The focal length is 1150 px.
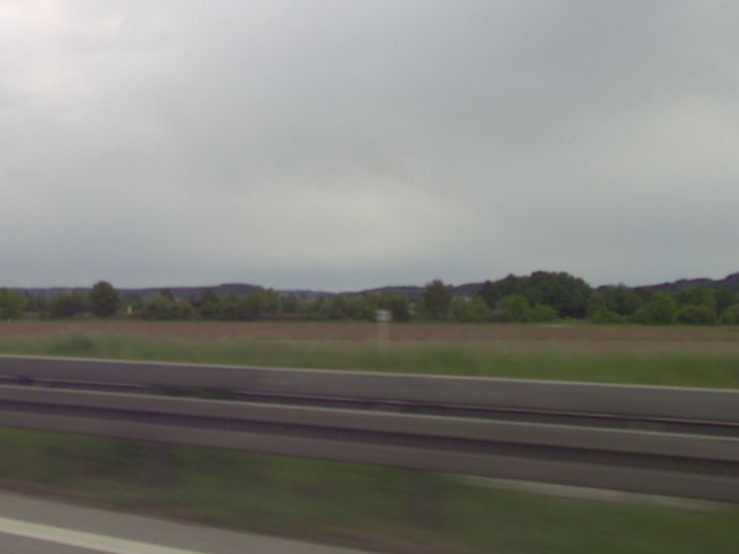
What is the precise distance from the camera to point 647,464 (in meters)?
6.47

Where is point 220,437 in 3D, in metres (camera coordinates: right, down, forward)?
(-0.97, 1.02, 7.56)

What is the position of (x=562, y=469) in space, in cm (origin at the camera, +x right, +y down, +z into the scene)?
(96, 98, 654)

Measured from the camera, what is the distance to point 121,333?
30369 millimetres

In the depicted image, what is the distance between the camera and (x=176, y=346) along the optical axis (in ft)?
90.9

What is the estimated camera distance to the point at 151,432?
773 cm

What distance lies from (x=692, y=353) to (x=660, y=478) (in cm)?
1846

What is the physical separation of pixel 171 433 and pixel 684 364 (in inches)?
679

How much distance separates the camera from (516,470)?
21.7 feet

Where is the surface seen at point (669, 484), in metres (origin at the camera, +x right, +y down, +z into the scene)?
(1.43, 1.01, 6.35)

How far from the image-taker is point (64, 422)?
8.09 m

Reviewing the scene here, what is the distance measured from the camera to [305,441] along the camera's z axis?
7.22 meters

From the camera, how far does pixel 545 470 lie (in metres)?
6.58

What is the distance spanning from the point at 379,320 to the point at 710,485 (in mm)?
19039

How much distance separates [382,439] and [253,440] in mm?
877

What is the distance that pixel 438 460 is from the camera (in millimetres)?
6799
